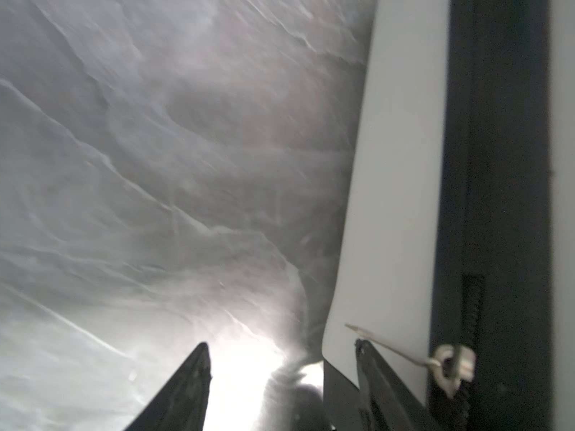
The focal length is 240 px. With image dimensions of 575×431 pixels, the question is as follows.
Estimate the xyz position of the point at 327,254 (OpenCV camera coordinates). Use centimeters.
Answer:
(3.1, 2.9, 19.1)

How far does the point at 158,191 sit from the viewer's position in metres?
0.146

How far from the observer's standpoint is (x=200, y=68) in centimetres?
16.1

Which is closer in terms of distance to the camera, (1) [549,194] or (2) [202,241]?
(1) [549,194]

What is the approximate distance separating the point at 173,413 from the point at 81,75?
6.46 inches

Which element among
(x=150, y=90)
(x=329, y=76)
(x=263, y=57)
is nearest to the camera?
(x=150, y=90)

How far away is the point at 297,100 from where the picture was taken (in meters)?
0.190

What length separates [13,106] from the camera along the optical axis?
0.399ft

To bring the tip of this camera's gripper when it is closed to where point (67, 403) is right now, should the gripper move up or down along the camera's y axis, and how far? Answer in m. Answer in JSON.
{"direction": "down", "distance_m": 0.038}

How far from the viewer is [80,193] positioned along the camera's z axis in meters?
0.130

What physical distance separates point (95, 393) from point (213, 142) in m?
0.147

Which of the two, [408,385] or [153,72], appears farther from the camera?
[153,72]

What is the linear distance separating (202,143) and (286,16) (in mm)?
121

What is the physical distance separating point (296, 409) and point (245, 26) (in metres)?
0.261

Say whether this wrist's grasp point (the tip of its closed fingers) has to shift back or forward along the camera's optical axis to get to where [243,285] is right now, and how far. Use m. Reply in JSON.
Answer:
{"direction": "forward", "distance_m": 0.069}

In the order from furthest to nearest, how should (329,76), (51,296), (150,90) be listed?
(329,76) → (150,90) → (51,296)

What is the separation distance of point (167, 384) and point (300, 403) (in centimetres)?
13.3

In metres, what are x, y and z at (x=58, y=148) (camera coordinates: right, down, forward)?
(-0.121, -0.033, 0.128)

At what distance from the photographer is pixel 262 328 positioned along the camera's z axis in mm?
165

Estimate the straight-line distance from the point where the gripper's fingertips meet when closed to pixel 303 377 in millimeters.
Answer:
101

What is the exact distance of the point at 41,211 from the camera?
0.123 metres

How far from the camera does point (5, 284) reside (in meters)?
0.115

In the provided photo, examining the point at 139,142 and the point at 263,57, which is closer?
the point at 139,142

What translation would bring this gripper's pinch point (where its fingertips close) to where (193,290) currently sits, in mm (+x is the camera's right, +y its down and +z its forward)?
(-58, -8, 56)

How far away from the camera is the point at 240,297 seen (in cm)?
16.1

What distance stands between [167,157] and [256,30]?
0.112 m

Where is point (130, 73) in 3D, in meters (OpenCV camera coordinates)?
(-0.094, -0.079, 0.144)
